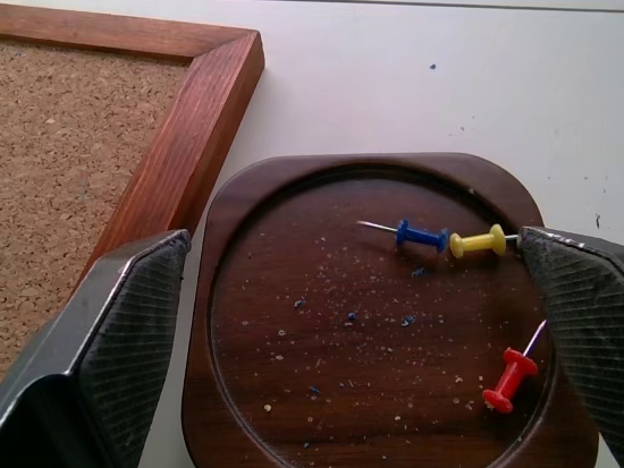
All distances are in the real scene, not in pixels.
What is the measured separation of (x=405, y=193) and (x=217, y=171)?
6.1 centimetres

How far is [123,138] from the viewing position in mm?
138

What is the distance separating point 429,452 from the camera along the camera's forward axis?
0.333ft

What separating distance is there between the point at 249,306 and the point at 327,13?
0.438 ft

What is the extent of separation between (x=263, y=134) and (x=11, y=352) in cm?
9.9

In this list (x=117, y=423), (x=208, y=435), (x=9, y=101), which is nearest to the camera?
(x=117, y=423)

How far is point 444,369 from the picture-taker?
4.35 inches

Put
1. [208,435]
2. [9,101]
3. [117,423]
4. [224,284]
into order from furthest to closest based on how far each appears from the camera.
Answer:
1. [9,101]
2. [224,284]
3. [208,435]
4. [117,423]

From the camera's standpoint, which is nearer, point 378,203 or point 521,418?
point 521,418

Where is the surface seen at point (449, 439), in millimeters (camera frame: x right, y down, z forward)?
(31, 46, 103)

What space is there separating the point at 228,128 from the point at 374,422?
0.326ft

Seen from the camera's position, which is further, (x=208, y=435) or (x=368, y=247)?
(x=368, y=247)

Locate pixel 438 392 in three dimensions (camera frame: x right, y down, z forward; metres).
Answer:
(0.030, 0.037, 0.108)

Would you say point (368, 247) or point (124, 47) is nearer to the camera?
point (368, 247)

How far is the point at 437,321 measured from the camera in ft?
0.380

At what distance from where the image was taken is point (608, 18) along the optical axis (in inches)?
7.13

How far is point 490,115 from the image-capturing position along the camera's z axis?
0.520 ft

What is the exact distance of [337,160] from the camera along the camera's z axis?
0.133m

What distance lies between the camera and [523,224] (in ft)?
0.407

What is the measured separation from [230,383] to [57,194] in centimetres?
7.7

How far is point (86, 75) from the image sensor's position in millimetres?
153

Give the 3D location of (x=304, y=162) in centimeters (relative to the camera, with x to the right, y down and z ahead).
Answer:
(-0.2, -2.1, 13.3)
